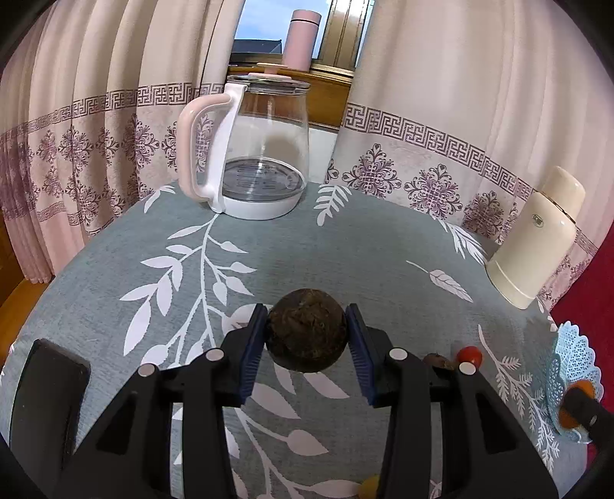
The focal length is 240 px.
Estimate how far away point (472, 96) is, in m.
0.31
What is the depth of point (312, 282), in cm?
24.0
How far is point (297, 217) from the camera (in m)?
0.33
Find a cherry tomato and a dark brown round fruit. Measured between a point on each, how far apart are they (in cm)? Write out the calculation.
Cherry tomato: at (470, 354), depth ≈ 16.9 cm
Dark brown round fruit: at (307, 331), depth ≈ 10.1 cm
Difference in the image plane ≈ 17.0 cm
Depth difference = 16.9 - 10.1 = 6.8 cm
Total distance = √(difference in the image plane² + depth difference²) = √(17.0² + 6.8²) = 18.3 cm
